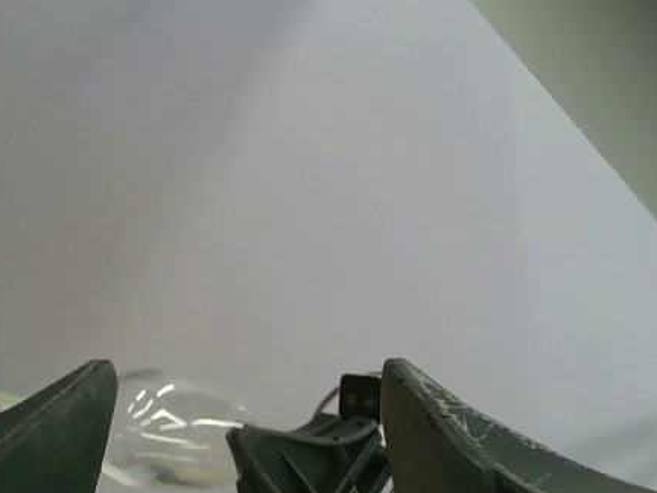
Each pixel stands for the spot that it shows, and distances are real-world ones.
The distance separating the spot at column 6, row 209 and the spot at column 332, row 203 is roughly 20.0 inches.
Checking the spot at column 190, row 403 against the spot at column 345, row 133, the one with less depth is the spot at column 190, row 403.
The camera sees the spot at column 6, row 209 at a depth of 35.0 inches.
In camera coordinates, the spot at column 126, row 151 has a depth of 34.6 inches.
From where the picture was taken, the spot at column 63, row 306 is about 34.6 inches away.
